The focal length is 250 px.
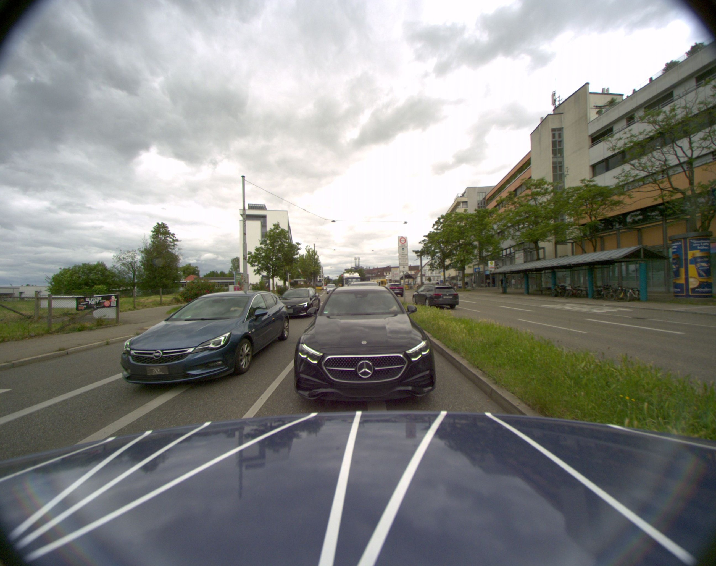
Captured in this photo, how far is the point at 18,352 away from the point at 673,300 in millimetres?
29960

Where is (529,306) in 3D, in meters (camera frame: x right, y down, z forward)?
(12.16, 1.46, 17.94)

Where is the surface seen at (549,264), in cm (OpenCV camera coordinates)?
(1694, -188, 2241)

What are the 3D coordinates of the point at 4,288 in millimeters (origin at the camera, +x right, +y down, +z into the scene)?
(-54181, 337, 38424)

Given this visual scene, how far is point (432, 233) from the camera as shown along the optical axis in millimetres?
45478

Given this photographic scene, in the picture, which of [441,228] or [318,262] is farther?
[318,262]

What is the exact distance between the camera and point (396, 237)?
14.2 metres

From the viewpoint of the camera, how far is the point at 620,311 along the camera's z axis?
46.4 feet

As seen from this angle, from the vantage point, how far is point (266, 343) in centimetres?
570

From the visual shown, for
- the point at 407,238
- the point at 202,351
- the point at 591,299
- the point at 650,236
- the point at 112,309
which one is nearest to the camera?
the point at 202,351

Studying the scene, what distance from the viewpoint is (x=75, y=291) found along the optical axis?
3663cm

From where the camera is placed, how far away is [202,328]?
448 cm

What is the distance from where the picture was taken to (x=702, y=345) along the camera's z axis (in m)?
6.80

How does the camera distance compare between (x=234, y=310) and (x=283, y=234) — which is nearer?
(x=234, y=310)

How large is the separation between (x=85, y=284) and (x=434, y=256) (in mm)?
56297

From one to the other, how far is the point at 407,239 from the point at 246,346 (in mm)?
11493

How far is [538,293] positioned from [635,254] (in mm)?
9710

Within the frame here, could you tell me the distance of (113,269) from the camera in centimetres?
4042

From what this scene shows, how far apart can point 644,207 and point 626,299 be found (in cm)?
1436

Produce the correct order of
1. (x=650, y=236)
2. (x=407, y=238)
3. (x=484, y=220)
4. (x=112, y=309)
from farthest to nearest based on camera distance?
(x=484, y=220), (x=650, y=236), (x=407, y=238), (x=112, y=309)

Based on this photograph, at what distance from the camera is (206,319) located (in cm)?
583

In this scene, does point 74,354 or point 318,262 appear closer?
point 74,354

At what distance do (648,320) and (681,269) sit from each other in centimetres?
760
